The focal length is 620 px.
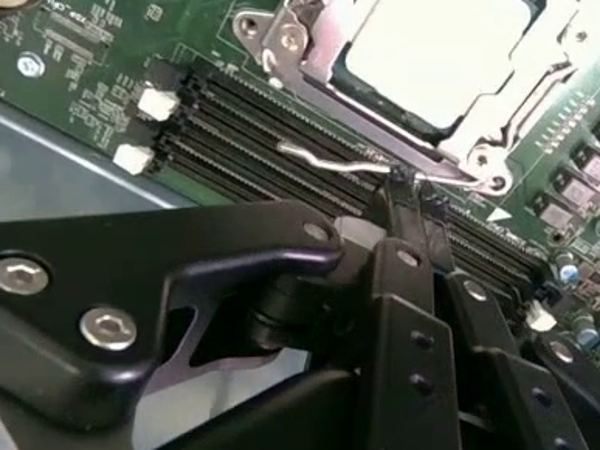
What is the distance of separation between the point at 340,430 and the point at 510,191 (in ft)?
0.489

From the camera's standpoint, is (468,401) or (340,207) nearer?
(468,401)

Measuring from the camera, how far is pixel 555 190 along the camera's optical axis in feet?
0.651

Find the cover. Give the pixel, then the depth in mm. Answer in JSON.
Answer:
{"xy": [289, 42], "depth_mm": 183}

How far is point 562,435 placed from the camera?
0.264 ft

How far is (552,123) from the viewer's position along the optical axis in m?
0.191

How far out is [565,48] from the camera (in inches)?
6.87

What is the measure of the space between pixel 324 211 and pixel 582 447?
0.139m

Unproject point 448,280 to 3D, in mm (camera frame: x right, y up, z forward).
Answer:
(30, -11, 122)

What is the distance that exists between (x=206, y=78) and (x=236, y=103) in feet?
0.040

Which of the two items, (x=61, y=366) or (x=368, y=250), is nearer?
(x=61, y=366)

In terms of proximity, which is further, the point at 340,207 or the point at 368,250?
the point at 340,207

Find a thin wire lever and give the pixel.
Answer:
(343, 168)

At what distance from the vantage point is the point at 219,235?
0.100 meters

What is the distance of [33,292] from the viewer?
0.074 meters

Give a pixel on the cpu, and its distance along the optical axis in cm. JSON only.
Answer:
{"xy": [444, 27], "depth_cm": 17.2}

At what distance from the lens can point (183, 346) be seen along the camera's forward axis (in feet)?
0.316

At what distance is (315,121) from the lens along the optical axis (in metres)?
0.199

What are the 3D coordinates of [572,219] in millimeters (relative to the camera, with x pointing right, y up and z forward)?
(95, 2, 207)

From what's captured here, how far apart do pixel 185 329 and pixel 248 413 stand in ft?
0.083
